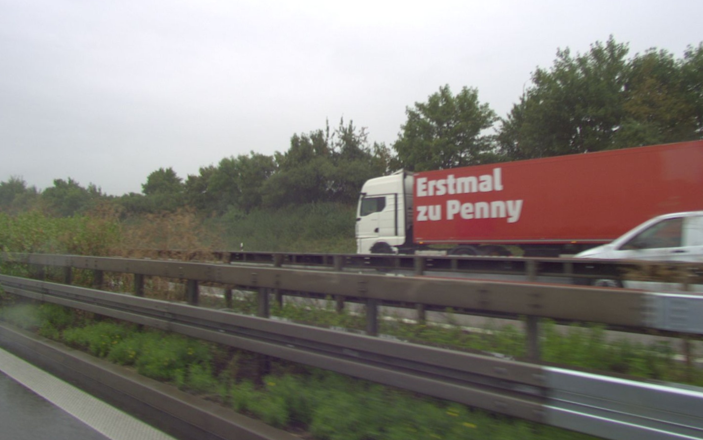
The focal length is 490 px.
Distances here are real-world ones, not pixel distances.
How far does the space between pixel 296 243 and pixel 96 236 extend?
27268 mm

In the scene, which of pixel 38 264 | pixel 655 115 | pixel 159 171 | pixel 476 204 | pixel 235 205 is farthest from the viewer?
pixel 159 171

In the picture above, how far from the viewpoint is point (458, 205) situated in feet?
62.0

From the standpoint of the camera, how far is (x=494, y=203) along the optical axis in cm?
1628

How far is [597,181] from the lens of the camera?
14.3m

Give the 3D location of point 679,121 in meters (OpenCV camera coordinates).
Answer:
(17.91, -5.19, 27.25)

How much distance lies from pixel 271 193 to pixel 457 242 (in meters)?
29.3

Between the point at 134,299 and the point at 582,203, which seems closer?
the point at 134,299

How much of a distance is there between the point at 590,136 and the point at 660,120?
144 inches

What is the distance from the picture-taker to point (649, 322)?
2.45 m

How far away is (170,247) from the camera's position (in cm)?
842

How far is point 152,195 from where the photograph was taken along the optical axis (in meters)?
70.0

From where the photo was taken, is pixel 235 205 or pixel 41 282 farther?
pixel 235 205

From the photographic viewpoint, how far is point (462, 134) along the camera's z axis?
33.0 meters

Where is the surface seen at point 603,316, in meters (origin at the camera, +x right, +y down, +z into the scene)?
(1.32, 0.49, 2.59)

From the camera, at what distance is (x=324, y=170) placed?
141 ft

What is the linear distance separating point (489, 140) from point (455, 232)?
18.1 metres

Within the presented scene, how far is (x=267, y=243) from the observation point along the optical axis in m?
39.5

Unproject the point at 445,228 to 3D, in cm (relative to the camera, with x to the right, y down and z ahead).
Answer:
(331, 30, 1747)

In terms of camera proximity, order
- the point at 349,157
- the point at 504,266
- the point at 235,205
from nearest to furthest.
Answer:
the point at 504,266
the point at 349,157
the point at 235,205

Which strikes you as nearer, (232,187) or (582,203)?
(582,203)

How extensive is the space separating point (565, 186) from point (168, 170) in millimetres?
64522

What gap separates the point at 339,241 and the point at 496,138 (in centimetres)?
1302
